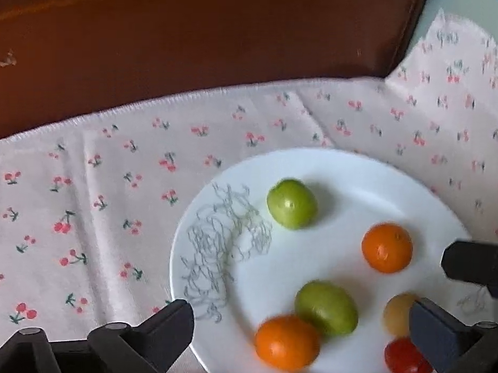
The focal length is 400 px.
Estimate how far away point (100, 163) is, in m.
0.261
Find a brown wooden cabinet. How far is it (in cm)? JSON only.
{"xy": [175, 18], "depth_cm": 26.4}
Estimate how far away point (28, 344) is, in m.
0.083
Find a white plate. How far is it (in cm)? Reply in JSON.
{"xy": [345, 183], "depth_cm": 29.2}
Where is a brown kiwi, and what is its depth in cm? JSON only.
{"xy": [399, 312], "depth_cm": 20.8}
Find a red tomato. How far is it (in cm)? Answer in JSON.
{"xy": [406, 360], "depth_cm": 19.8}
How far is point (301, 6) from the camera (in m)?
0.306
